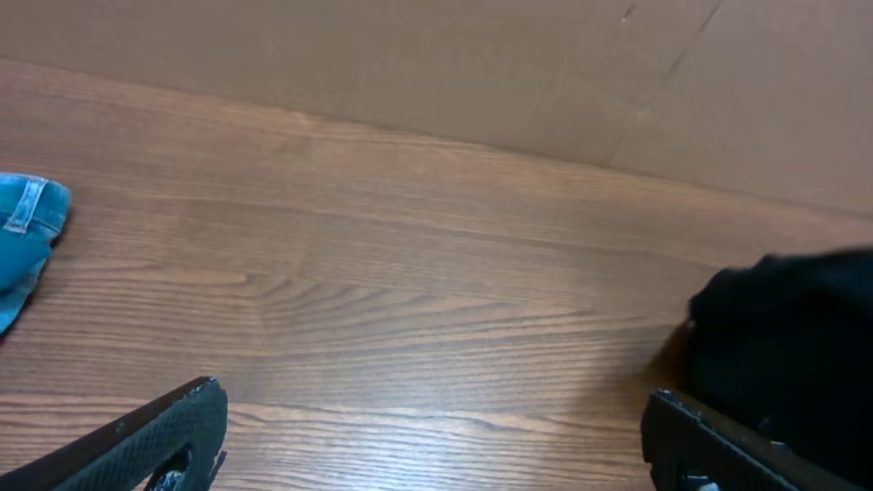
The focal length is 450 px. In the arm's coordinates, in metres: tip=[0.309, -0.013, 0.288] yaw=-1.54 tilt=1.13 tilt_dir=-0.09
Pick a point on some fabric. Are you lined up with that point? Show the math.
Fabric: at (34, 198)
Where the gripper would land if lowered vertically: below the picture
Offset right in the picture ~ -0.278 m
Offset up in the picture ~ 0.218 m
Picture right, in the arm's axes = (cos(yaw), sin(yaw)) = (cos(-1.54), sin(-1.54)) = (0.031, -1.000)
Picture up, in the arm's axes = (-sin(yaw), cos(yaw)) = (1.000, 0.031)
Move = offset right * picture right + offset up * picture up = -0.278 * (0.031, -1.000) + 0.218 * (1.000, 0.031) = (0.209, 0.285) m
Goal = tip + move = (0.309, -0.013) + (0.209, 0.285) = (0.518, 0.272) m
Distance to move = sqrt(0.209**2 + 0.285**2) = 0.353 m
Lined up (within 0.02 m)? 0.353 >= 0.02, so no
